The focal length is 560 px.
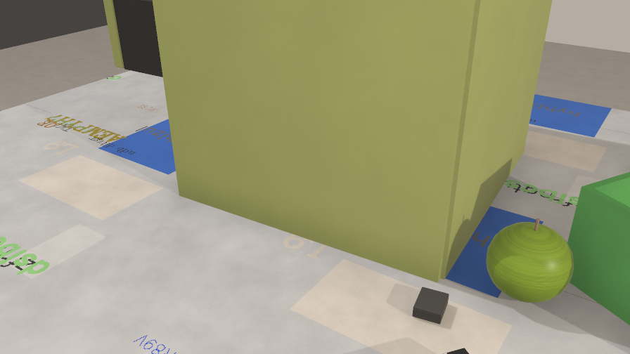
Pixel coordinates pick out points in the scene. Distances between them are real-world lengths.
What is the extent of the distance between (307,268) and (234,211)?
0.118 meters

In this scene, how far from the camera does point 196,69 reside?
515 mm

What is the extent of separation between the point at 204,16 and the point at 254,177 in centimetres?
15.2

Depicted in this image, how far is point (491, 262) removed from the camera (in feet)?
1.449

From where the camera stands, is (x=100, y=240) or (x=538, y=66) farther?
(x=538, y=66)

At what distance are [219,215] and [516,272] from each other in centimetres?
29.0

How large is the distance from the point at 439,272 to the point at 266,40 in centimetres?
24.2

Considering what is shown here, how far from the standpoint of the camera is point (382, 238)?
48.3 centimetres

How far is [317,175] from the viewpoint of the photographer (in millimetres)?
492

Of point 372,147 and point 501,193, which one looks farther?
point 501,193

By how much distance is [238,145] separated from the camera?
527mm

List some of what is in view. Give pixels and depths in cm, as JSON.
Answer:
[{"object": "block", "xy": [430, 305], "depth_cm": 43.0}]

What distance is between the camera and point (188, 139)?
560 millimetres

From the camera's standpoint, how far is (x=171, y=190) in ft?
2.016

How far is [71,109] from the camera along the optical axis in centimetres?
83.3

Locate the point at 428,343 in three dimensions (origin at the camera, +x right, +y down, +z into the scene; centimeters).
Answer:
(8.3, 12.2, 41.0)

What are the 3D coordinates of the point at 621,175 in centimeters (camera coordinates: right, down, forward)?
(24.9, -0.1, 45.4)

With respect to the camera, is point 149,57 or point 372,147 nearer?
point 372,147
